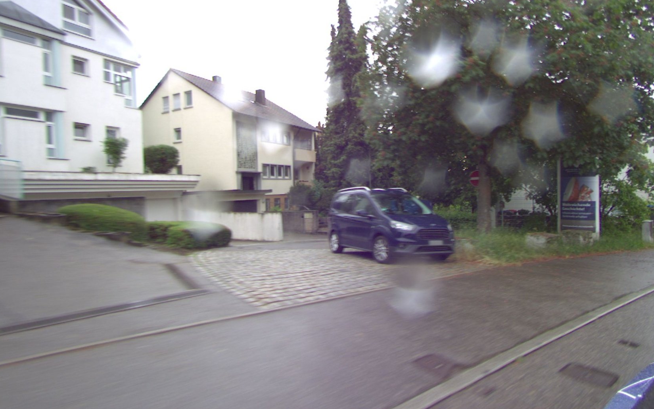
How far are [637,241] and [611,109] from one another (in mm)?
4716

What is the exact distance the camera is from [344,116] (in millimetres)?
26778

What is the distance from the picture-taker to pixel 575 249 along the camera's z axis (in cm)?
1045

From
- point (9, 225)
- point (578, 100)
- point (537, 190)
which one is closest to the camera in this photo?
point (9, 225)

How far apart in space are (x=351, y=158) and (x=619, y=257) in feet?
60.5

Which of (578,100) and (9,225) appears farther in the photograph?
(578,100)

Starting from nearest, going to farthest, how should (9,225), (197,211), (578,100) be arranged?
(9,225)
(578,100)
(197,211)

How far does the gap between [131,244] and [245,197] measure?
15.8m

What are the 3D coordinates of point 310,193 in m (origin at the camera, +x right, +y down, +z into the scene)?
(-1.12, -0.75, 26.66)

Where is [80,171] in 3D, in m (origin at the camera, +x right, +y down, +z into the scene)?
(-9.71, -1.24, 15.17)

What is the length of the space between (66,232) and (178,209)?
43.3 feet

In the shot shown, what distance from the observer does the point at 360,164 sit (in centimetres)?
2657

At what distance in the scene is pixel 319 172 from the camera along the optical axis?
36.1 m

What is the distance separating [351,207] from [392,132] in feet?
8.42

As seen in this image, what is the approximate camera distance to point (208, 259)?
7832 mm

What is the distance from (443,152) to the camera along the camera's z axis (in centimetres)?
1400

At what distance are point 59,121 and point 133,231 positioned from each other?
902 cm

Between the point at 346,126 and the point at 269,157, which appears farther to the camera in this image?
the point at 269,157

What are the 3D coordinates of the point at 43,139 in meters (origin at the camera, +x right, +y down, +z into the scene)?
(-10.82, -2.37, 14.61)

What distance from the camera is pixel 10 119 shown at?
45.0 ft

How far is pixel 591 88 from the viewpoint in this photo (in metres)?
9.05

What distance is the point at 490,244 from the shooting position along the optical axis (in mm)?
9204

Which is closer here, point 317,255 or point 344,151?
point 317,255
